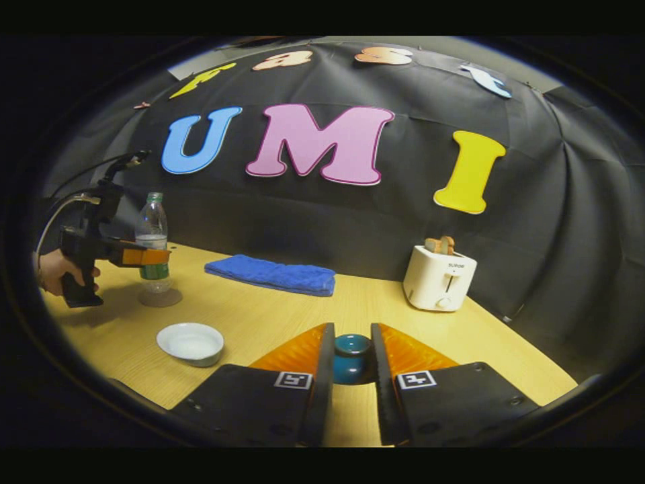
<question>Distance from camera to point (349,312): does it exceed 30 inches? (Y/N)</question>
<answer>N</answer>
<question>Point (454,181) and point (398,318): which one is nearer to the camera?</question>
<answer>point (398,318)</answer>
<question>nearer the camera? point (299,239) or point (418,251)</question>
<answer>point (418,251)</answer>
